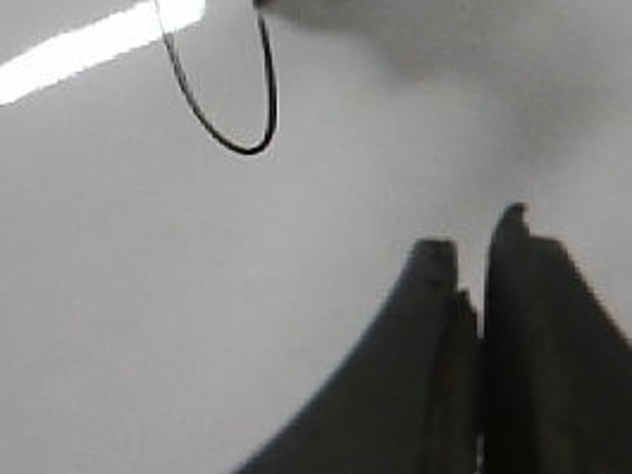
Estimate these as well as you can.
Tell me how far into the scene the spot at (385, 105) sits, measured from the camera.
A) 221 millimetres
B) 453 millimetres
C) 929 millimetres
B) 453 millimetres
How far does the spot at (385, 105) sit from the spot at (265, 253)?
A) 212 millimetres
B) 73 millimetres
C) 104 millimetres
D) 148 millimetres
B) 73 millimetres
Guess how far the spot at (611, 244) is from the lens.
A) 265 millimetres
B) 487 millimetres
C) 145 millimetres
B) 487 millimetres
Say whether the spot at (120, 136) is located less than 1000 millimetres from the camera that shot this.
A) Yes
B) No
A) Yes
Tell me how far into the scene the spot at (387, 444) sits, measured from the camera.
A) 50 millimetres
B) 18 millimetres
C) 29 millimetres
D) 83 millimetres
D) 83 millimetres
